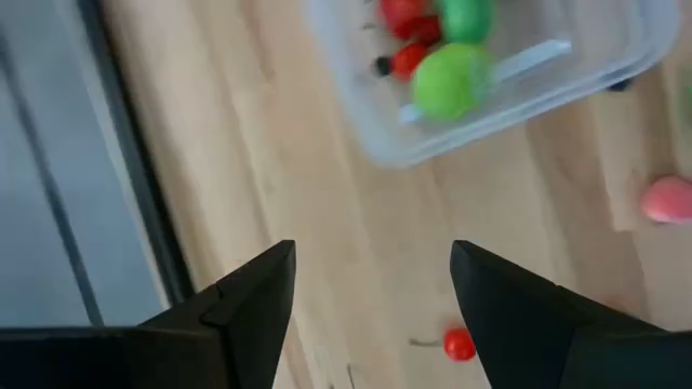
[request] Is the gripper's left side, from the camera's view, the side facing the red cherry at (457, 341)?
[reply] no
[request] Suppose two copies of the green ball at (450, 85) slid sideways at the same speed in opposite directions. Which way, left or right, is the one that exits the photo last going?
[reply] left
[request] If this photo were flipped top-to-bottom, on which side would the green ball appear, right or left?
[reply] right
